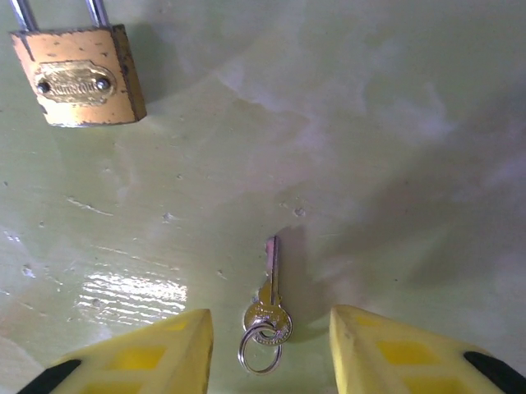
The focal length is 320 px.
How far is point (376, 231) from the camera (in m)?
0.10
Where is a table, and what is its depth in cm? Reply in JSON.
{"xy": [394, 123], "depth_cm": 9.6}
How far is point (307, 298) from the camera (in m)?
0.10
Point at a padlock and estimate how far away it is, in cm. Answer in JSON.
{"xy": [78, 78], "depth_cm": 8.6}
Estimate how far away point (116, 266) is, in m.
0.11
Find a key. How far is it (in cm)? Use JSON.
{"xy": [269, 300], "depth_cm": 10.1}
